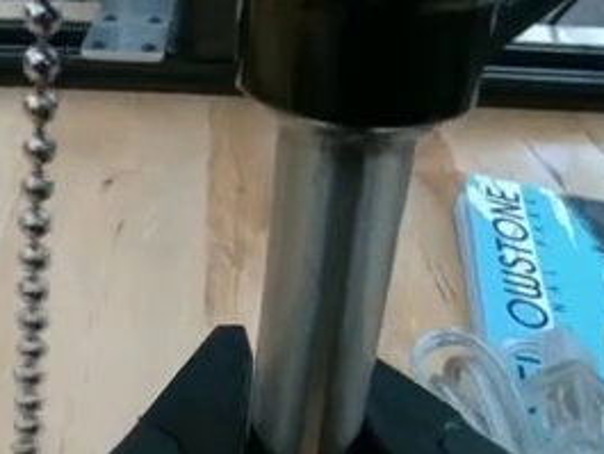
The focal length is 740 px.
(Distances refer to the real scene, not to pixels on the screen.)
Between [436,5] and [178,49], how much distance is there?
41.3 cm

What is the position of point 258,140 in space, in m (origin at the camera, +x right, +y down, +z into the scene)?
(-0.024, -0.047, 0.399)

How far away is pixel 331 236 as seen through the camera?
0.066 m

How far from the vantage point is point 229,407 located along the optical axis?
2.98 inches

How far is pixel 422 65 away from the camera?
0.193 feet

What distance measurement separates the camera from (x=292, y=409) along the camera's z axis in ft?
0.235

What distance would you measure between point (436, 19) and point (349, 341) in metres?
0.030

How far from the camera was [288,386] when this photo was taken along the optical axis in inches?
2.80

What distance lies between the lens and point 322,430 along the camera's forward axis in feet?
0.236

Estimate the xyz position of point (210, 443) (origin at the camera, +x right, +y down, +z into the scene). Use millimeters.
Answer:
(-9, 20, 67)

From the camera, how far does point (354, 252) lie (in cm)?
6.7

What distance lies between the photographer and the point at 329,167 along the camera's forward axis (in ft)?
0.207
